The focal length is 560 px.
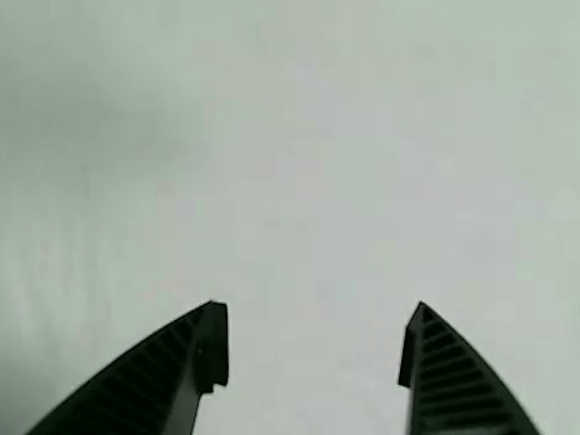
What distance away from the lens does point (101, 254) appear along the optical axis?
0.207m

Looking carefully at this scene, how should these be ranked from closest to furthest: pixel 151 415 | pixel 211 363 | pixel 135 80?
1. pixel 151 415
2. pixel 211 363
3. pixel 135 80

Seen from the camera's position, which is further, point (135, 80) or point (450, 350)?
point (135, 80)

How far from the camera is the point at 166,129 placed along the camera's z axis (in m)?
0.202

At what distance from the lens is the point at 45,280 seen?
0.681ft

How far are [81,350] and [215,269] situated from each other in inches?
2.41

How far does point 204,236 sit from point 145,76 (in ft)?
0.199

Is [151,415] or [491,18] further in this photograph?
[491,18]

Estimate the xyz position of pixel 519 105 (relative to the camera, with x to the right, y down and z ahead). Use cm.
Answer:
(8.1, -3.9, 20.8)

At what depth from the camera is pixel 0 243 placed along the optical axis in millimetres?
205

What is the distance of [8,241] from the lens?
0.205 meters

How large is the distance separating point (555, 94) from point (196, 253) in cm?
14.0

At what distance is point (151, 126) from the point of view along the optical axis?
202 mm

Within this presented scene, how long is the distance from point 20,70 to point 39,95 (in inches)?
0.41

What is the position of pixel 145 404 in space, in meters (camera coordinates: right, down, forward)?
(-0.025, 0.032, 0.095)

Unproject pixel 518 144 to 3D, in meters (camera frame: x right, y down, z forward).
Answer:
(0.081, -0.026, 0.210)

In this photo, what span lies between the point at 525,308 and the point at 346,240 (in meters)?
0.072

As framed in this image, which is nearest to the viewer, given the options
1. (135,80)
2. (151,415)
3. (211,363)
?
(151,415)

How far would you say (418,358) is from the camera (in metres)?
0.108

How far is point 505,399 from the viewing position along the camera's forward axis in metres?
0.096

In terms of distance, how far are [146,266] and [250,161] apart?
0.055 m

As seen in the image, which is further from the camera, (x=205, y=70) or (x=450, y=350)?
(x=205, y=70)

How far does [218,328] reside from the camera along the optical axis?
0.404 feet
